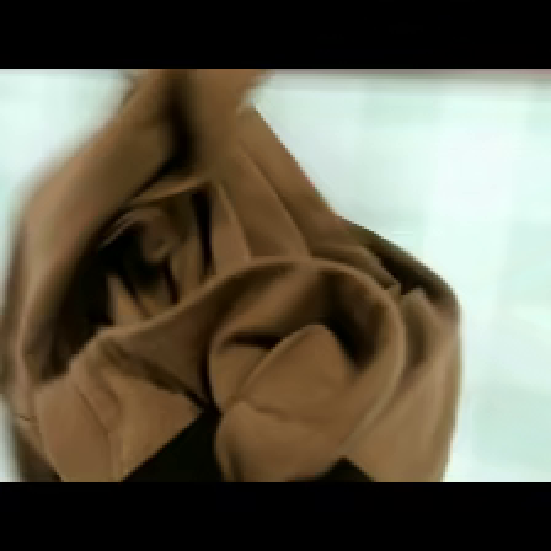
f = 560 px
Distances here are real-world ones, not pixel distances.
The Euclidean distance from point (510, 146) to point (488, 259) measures six centimetres.
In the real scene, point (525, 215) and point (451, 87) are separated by seven centimetres, point to point.
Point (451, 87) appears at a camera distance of twenty-eight centimetres.
